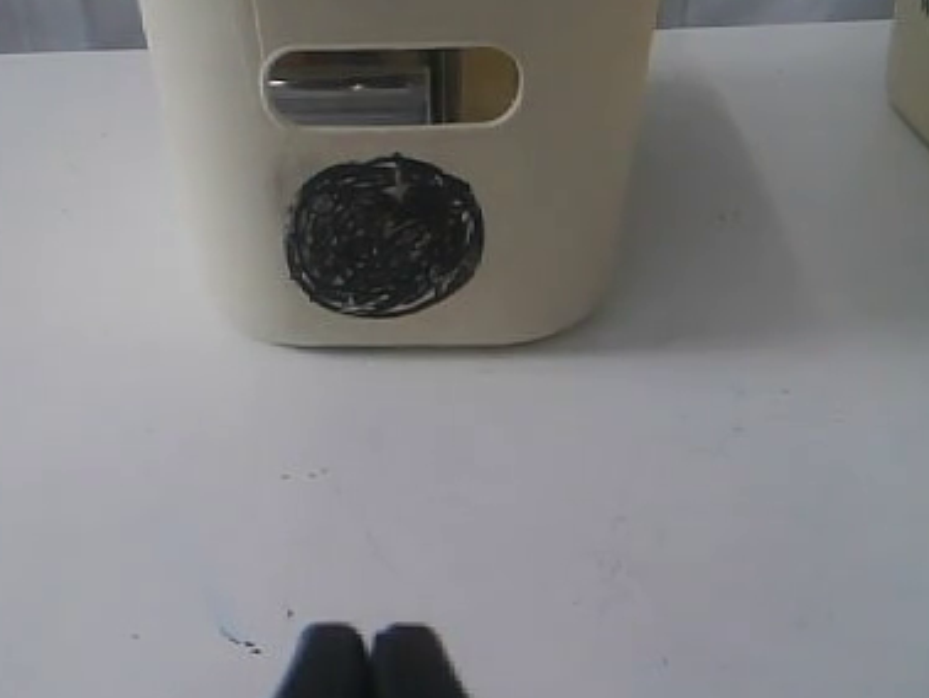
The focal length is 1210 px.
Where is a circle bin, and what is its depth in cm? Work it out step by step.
Location: (446, 217)
Edge pixels: (163, 100), (642, 100)
Span in pixels = 642 - 163 = 479 px
True span ~ 15.7 cm
Depth = focal length * true span / span in pixels = 1210 * 15.7 / 479 = 39.7 cm
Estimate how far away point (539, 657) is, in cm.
32.1
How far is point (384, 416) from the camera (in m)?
0.411
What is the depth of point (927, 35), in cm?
53.0
